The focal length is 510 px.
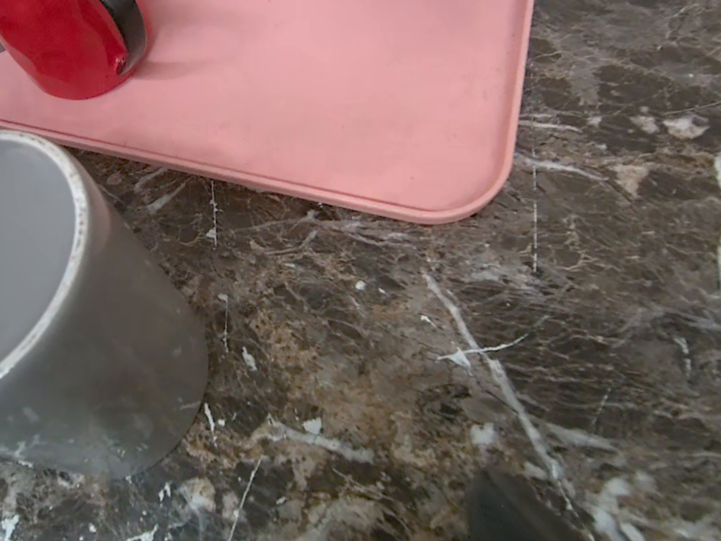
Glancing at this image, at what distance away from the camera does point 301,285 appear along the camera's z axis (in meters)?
0.231

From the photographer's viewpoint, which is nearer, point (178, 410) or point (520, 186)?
point (178, 410)

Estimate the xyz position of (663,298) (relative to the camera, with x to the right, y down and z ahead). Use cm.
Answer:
(11.0, 0.8, 23.5)

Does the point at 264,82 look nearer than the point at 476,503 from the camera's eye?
No

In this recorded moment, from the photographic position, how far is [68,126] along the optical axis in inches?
10.23

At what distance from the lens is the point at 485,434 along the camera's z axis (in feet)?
0.698

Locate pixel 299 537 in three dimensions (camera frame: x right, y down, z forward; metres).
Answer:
(-0.024, 0.088, 0.196)

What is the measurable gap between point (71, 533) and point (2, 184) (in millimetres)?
133

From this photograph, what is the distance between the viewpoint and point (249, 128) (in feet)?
0.854

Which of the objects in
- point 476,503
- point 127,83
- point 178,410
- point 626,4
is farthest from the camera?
point 626,4

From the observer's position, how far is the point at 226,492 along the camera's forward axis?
0.654 feet

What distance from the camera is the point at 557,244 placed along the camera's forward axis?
0.796 ft

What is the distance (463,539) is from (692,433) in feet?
0.280

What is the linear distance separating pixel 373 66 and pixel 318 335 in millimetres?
141

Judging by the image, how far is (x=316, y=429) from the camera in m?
0.210

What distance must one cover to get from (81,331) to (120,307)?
1.6 centimetres

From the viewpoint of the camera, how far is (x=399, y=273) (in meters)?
0.235

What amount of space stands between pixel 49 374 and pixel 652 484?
0.646ft

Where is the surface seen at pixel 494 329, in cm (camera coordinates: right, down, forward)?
(4.9, 2.0, 22.8)

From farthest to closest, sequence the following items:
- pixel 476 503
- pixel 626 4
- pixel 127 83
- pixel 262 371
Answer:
pixel 626 4
pixel 127 83
pixel 262 371
pixel 476 503

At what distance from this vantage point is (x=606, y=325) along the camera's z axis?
231 millimetres

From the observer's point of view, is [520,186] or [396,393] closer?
[396,393]

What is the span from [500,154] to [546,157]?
0.078ft
